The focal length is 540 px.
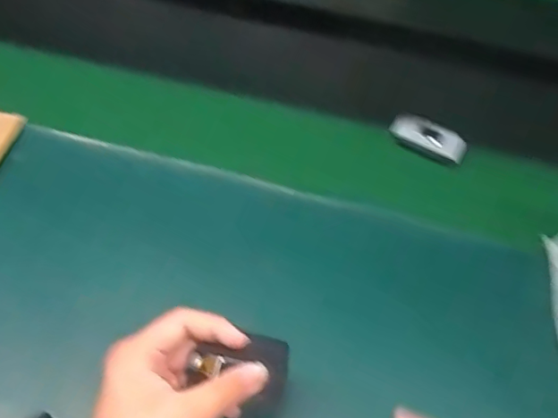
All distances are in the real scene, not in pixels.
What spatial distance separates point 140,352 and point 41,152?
315mm

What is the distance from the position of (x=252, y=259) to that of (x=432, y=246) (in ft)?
0.630

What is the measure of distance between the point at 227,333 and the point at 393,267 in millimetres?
256

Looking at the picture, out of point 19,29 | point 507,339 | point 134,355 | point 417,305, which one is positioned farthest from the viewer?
point 19,29

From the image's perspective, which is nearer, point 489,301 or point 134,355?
point 134,355

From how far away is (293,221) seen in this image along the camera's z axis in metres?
0.583

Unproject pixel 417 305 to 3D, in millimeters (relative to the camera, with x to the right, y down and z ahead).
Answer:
(144, 100, 566)

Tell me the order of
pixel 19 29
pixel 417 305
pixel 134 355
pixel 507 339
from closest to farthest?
1. pixel 134 355
2. pixel 507 339
3. pixel 417 305
4. pixel 19 29

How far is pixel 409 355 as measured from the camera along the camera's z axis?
55.5cm

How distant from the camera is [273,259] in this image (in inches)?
22.91

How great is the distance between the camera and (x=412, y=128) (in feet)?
2.045

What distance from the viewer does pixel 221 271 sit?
56.6 cm

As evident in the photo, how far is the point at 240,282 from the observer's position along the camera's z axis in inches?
22.55

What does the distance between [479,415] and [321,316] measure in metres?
0.179

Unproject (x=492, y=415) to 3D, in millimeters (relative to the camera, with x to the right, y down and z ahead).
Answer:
(195, 189, 494)

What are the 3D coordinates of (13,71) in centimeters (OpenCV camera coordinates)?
(-40.4, -20.9, 82.4)

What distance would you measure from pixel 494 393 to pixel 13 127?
22.26 inches

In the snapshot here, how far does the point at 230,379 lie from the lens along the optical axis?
0.364 m

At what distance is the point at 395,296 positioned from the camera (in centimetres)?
57.4

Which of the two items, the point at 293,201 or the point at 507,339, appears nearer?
the point at 507,339

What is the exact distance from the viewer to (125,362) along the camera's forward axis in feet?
1.142

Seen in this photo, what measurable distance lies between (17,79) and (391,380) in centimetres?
69.6

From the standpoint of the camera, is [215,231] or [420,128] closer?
[215,231]
